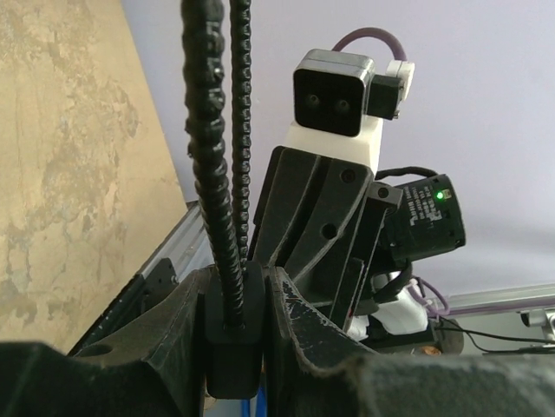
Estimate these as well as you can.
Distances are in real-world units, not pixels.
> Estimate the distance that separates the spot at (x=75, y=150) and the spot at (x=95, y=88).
About 10.9 cm.
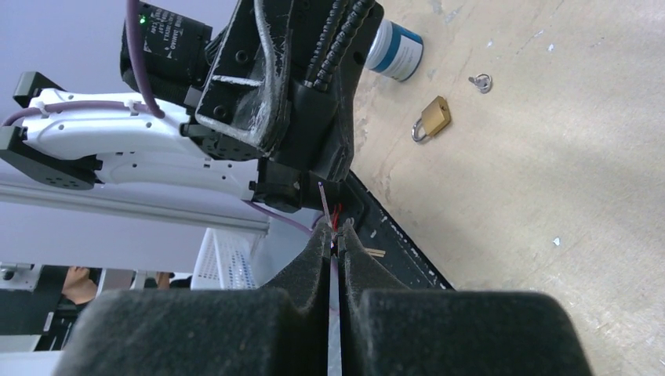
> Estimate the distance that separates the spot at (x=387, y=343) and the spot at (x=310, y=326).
About 1.9 cm.
